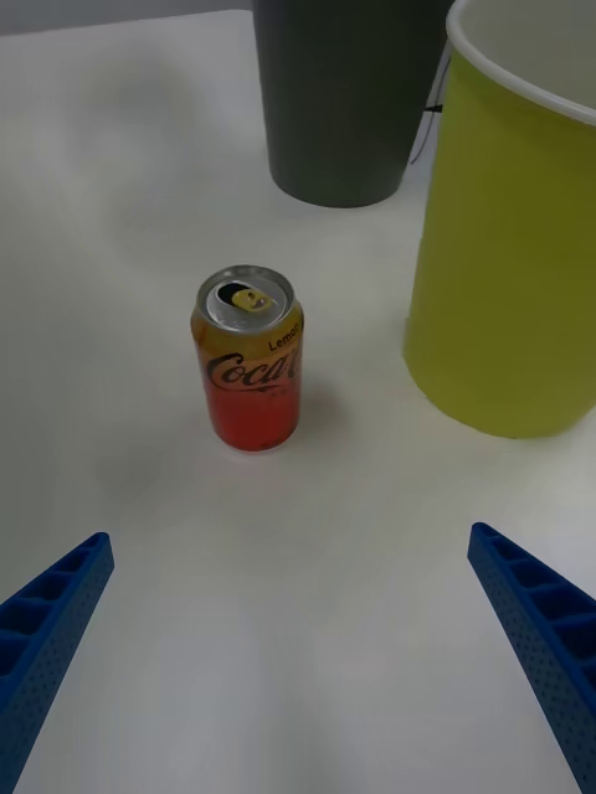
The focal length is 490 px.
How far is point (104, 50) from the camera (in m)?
0.765
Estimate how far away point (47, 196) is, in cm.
52.3
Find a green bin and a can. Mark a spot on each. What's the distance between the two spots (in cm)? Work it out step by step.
Green bin: pixel (509, 247), depth ≈ 25.1 cm
Can: pixel (250, 361), depth ≈ 26.6 cm
Difference in the image plane ≈ 14.8 cm
Depth difference = 26.6 - 25.1 = 1.5 cm
Distance = √(difference in the image plane² + depth difference²) = √(14.8² + 1.5²) = 14.9 cm
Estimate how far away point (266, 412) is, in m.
0.310
